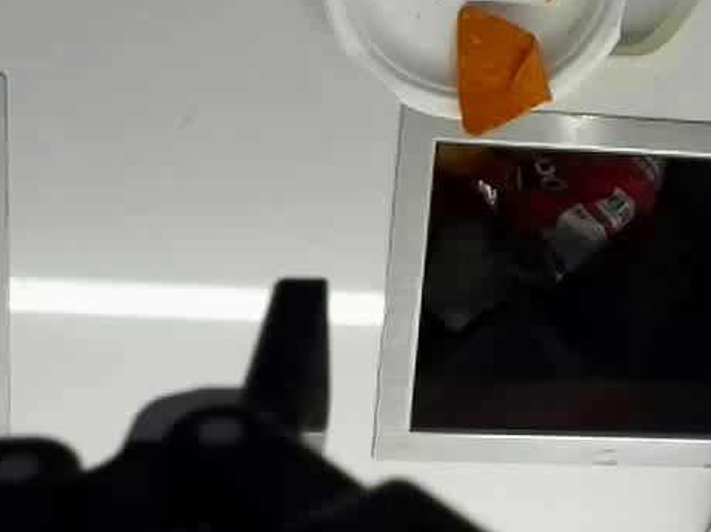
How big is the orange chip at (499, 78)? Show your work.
Actual size ≈ 5.3 cm
Endpoints: (486, 12), (508, 122)
Apparent size = √((508 - 486)² + (122 - 12)²) = 112 px
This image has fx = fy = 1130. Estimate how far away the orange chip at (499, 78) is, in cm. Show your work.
Depth = focal length × actual size / apparent size = 1130 × 5.3 / 112 = 53.5 cm
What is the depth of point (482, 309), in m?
0.92
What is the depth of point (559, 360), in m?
0.94
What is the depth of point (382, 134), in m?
0.54
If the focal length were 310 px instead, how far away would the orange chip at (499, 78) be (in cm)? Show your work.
Depth = focal length × actual size / apparent size = 310 × 5.3 / 112 = 14.7 cm
